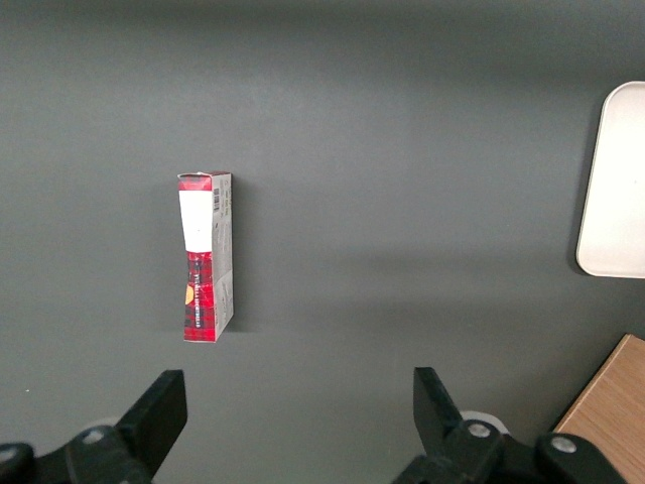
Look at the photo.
Q: Who's farther from the camera here, pixel 325,409 or pixel 454,22?
A: Pixel 325,409.
Q: For this image, is pixel 521,349 less than 50 inches away from the camera? Return a boolean.
A: True
Q: Which of pixel 564,95 and pixel 211,383 is at the greater distance from the camera?
A: Pixel 211,383.
